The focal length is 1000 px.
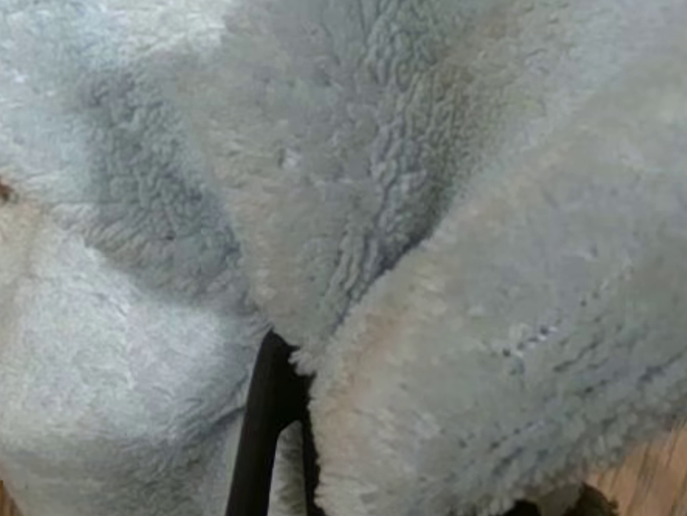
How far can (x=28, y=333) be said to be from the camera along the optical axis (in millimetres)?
147

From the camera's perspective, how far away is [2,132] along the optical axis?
0.13 metres

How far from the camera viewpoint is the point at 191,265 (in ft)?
0.45

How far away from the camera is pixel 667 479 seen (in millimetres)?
306

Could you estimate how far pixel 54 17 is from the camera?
123 mm

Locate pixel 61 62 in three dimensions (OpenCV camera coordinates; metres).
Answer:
(-0.036, -0.024, 0.125)

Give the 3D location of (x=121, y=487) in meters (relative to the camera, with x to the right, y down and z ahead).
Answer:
(-0.035, 0.035, 0.149)

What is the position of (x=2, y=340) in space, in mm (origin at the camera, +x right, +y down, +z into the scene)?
(-53, 12, 150)

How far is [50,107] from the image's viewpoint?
127mm

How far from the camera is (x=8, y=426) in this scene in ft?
0.49

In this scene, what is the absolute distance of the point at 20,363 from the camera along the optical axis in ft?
0.48

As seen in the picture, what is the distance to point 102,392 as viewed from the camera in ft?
0.47
